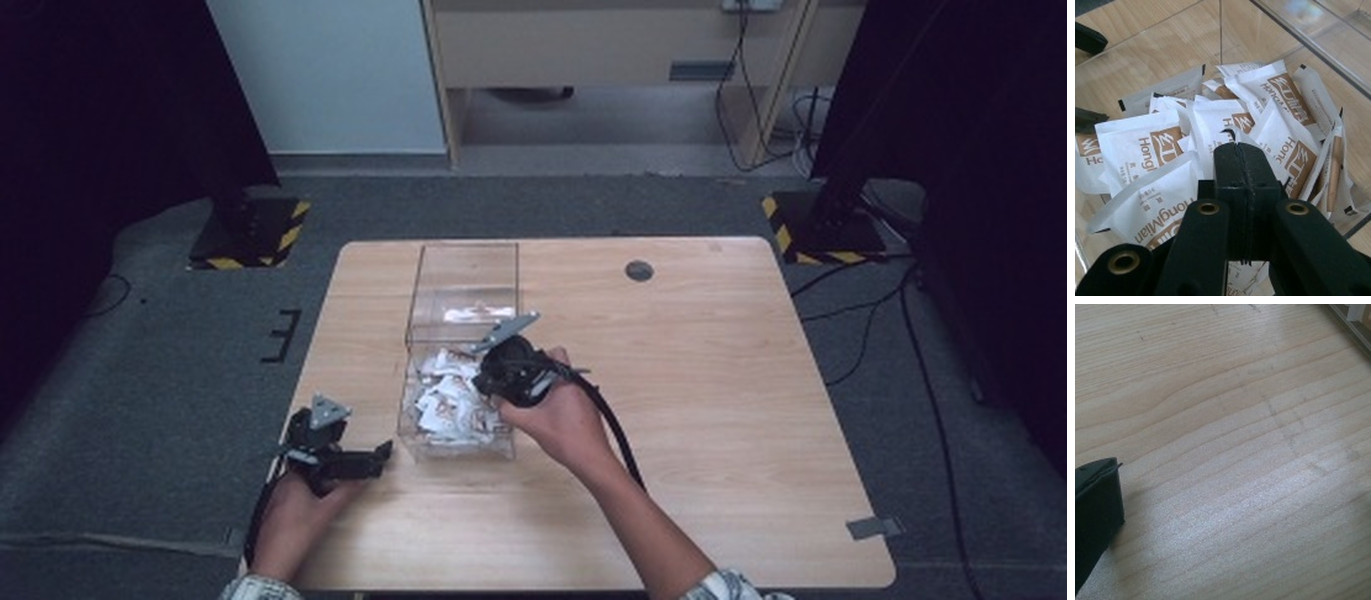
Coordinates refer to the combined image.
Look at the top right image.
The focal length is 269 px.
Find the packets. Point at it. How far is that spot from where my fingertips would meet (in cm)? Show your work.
Where the fingertips would meet: at (1233, 163), depth ≈ 11.2 cm
Packets: at (1138, 145), depth ≈ 15.7 cm
Ahead = object depth - fingertip depth = 15.7 - 11.2 = 4.5 cm
Right of the fingertips ≈ -5.2 cm
Down from the fingertips ≈ -0.8 cm
Total distance = √(ahead² + right² + down²) = √(4.5² + (-5.2)² + (-0.8)²) = 6.9 cm
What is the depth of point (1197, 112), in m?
0.163
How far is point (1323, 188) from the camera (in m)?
0.139
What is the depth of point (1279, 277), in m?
0.071
